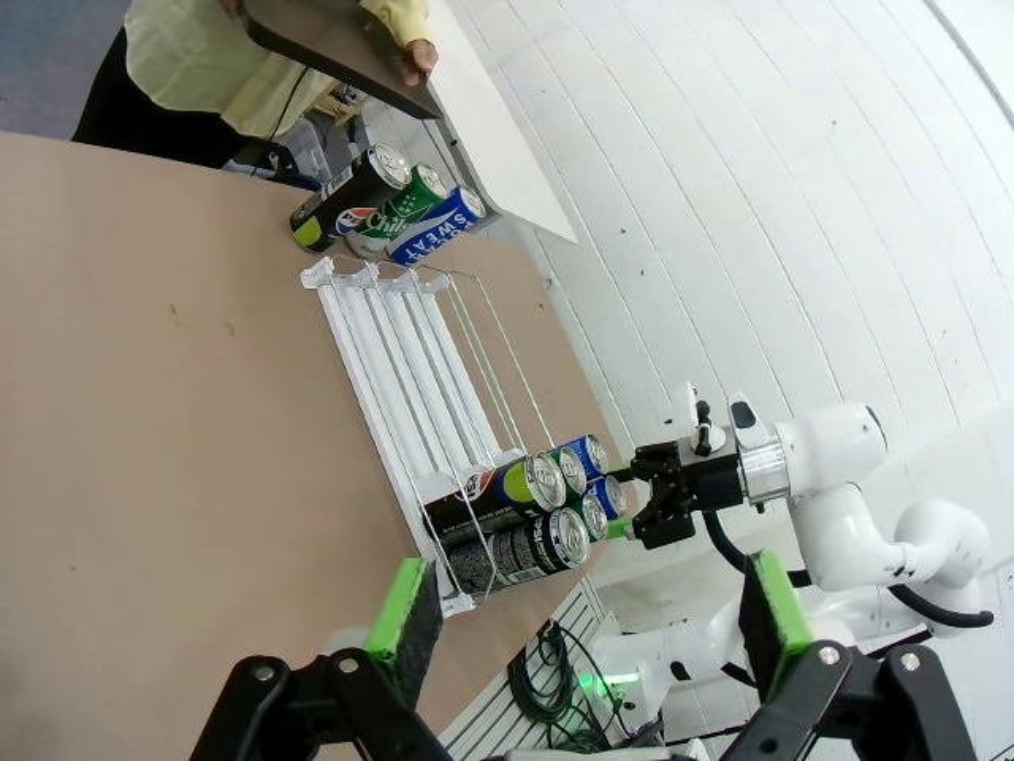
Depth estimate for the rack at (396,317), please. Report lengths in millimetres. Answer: approx. 672 mm
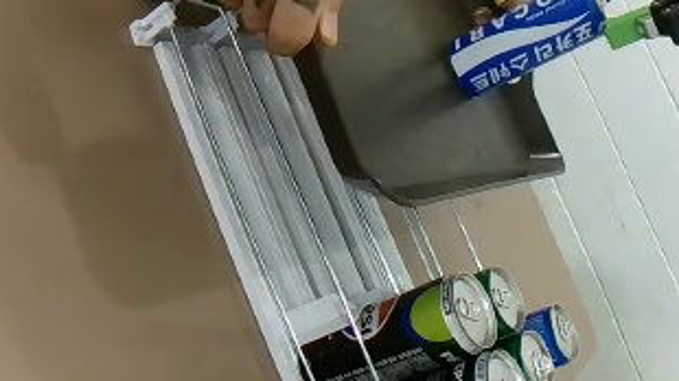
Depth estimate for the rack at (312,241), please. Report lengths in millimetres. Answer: approx. 639 mm
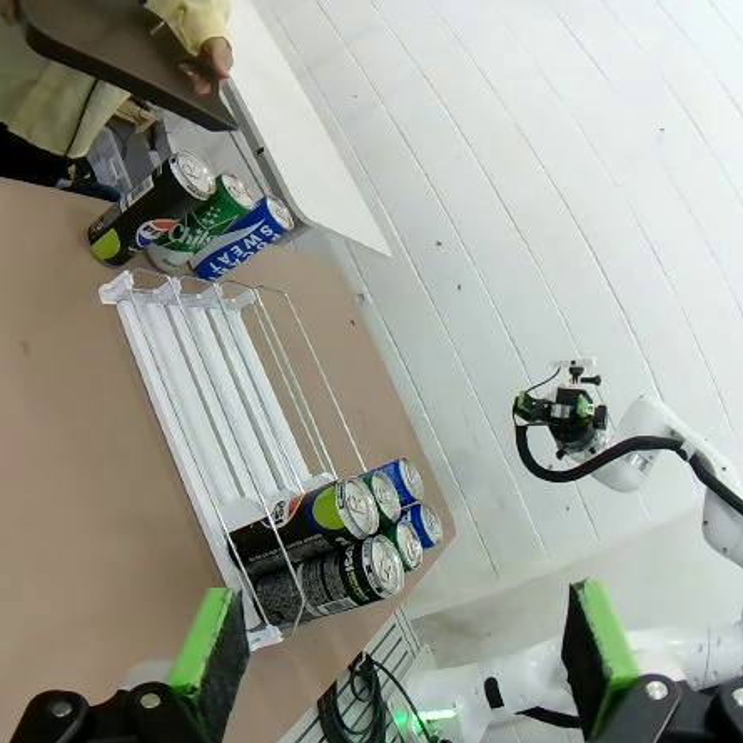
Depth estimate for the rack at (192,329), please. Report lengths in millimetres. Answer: approx. 663 mm
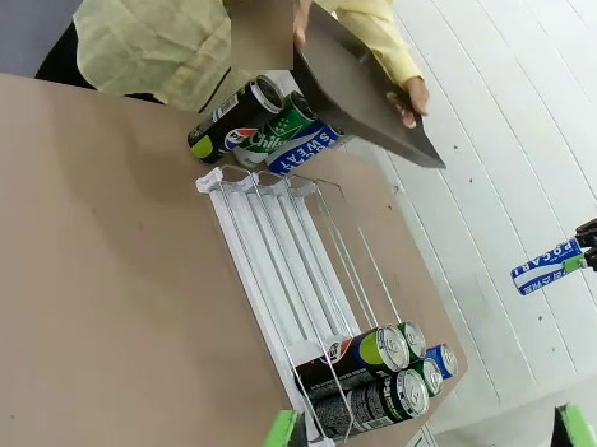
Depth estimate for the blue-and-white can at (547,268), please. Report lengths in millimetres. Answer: approx. 755 mm
